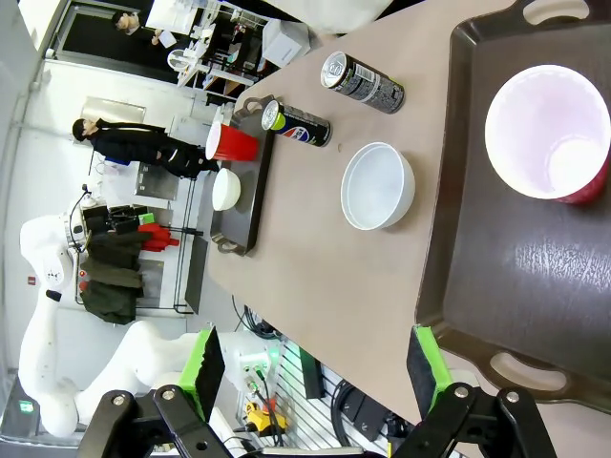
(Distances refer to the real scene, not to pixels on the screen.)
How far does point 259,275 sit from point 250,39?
9.097ft

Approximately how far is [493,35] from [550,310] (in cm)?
31.5

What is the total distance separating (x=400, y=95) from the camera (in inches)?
17.45

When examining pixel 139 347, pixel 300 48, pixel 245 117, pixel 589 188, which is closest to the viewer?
pixel 589 188

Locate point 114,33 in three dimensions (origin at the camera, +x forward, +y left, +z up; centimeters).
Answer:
(299.6, 221.5, 229.1)

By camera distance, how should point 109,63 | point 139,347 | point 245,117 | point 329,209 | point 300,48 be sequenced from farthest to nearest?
point 109,63, point 300,48, point 245,117, point 139,347, point 329,209

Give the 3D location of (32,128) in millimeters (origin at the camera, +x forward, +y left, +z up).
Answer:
(2740, 2978, 1163)

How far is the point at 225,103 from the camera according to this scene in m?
3.366

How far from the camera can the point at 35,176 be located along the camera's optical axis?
283.8 centimetres

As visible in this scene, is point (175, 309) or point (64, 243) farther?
point (175, 309)

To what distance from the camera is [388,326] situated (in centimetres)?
43.5

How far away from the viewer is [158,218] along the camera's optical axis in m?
3.465

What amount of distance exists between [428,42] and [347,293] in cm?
38.6

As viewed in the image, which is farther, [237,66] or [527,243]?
[237,66]

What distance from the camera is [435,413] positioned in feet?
0.267

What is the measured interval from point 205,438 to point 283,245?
1.992 ft

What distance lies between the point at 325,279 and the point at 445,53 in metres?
0.384

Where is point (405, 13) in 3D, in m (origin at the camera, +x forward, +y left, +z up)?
(0.456, -0.150, 0.353)

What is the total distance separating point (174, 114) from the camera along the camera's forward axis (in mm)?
3466

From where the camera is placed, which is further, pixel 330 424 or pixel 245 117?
pixel 245 117

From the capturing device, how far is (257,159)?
0.807m

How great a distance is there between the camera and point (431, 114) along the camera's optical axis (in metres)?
0.409

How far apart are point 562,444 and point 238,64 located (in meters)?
3.207
